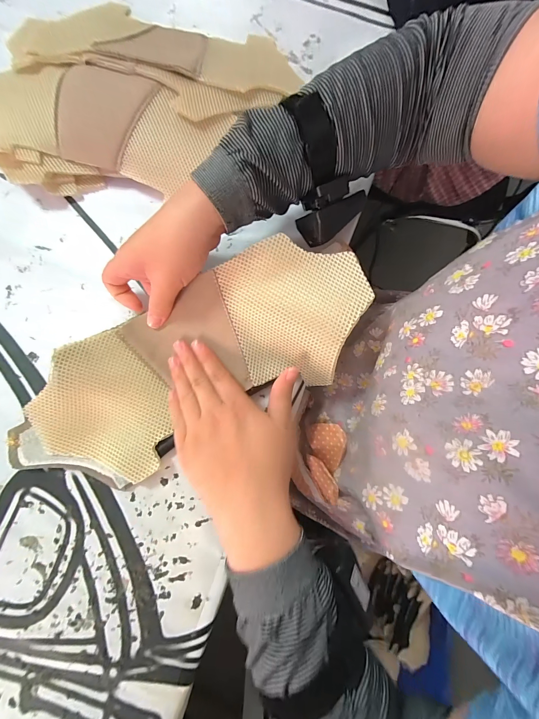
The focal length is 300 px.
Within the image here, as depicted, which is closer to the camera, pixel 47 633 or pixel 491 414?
pixel 491 414

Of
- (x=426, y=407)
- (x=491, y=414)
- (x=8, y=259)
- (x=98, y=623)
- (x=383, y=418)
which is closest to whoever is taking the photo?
(x=491, y=414)

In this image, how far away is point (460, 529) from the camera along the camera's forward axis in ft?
0.58

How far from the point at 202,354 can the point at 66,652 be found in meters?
0.29

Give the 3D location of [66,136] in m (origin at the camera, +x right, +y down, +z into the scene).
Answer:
(-0.218, -0.239, 0.322)

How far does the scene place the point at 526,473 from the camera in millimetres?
153

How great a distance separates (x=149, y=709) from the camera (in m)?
0.26

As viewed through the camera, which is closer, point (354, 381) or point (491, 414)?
point (491, 414)

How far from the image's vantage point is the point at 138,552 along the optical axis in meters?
0.28

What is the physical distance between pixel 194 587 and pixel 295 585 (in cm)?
12.3

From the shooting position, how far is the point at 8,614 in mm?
271

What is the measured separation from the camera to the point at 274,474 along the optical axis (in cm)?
23.7

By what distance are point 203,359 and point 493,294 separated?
0.23 m

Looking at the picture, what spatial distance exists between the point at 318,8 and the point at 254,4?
86 mm

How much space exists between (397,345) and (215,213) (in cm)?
18.7

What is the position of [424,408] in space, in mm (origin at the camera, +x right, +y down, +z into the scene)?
(107, 34, 207)

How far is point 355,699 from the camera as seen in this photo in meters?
0.20

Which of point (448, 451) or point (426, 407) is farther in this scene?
point (426, 407)

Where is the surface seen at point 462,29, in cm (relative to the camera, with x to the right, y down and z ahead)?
(14.4, -24.5, 22.4)

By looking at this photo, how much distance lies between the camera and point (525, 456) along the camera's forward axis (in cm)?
15.6

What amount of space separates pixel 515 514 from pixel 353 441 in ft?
0.49

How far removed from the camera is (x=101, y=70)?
32.3 centimetres

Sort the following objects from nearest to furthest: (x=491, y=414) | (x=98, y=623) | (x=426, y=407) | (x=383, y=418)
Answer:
1. (x=491, y=414)
2. (x=426, y=407)
3. (x=383, y=418)
4. (x=98, y=623)
